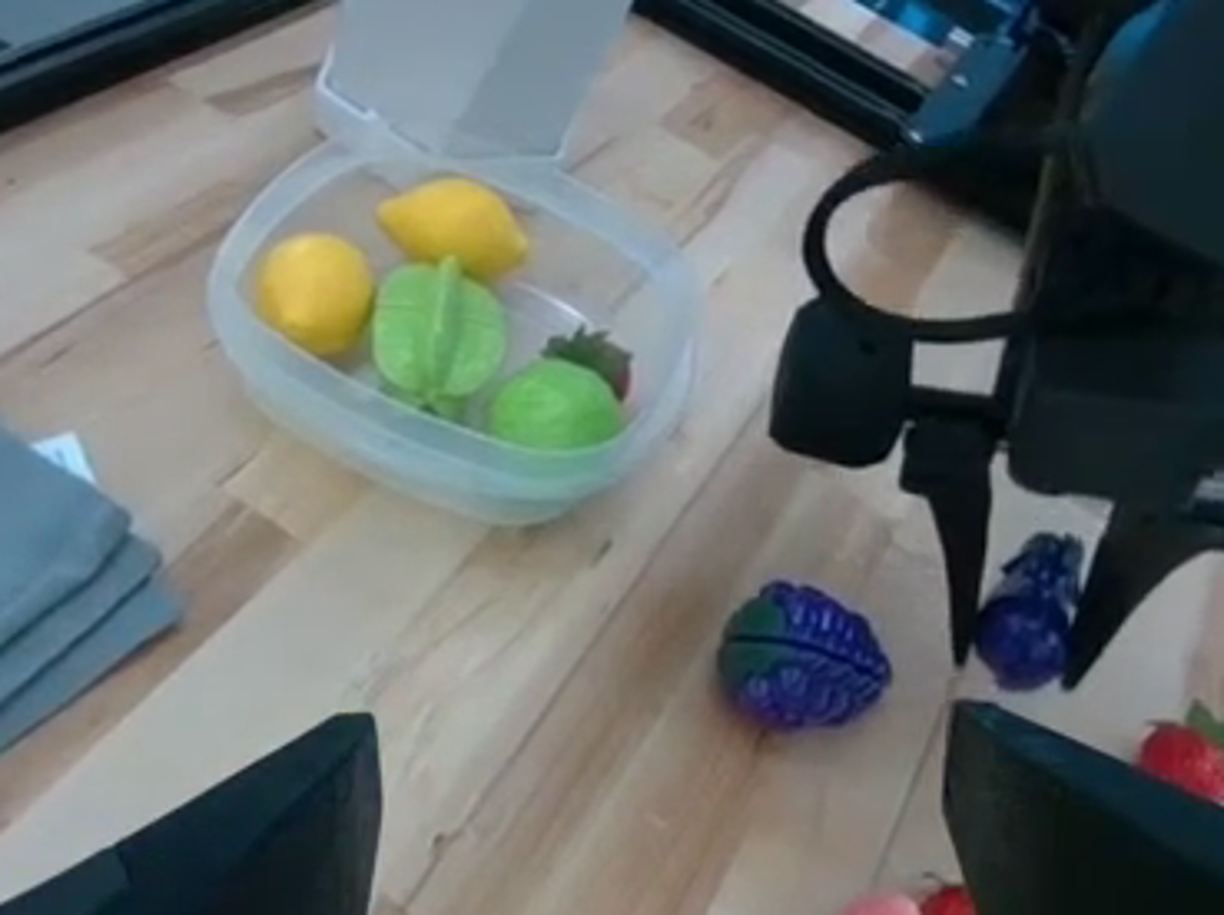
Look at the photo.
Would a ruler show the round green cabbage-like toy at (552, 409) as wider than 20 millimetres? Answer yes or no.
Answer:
yes
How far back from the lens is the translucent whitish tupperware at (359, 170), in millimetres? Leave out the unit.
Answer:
445
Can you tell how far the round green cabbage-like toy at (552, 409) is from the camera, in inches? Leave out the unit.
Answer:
14.7
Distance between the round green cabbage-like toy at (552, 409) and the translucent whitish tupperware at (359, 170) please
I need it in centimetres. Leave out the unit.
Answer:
15.4
